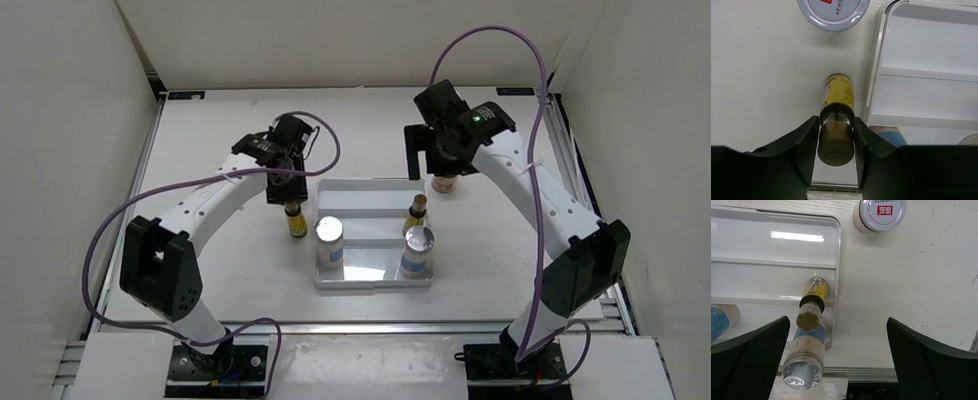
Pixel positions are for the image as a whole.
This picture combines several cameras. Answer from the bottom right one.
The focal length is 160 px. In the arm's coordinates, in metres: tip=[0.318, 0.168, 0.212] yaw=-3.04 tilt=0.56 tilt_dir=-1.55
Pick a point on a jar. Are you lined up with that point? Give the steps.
Jar: at (882, 214)
Spot straight below the gripper: (836, 282)
Offset right in the picture ≈ 0.061 m
Offset up in the picture ≈ 0.104 m
Picture right, in the arm's axes = (cos(yaw), sin(yaw)) = (cos(-3.04), sin(-3.04)) = (-0.995, -0.101)
Picture up, in the arm's axes = (-sin(yaw), cos(yaw)) = (0.101, -0.995)
Move = offset right × picture right + offset up × picture up = 0.061 × (-0.995, -0.101) + 0.104 × (0.101, -0.995) = (-0.050, -0.110) m
Target = tip + move = (0.318, 0.168) + (-0.050, -0.110) = (0.268, 0.058) m
Length of the move = √((-0.050)² + (-0.110)²) = 0.121 m
Lined up (within 0.02 m)? 0.121 ≥ 0.02, so no
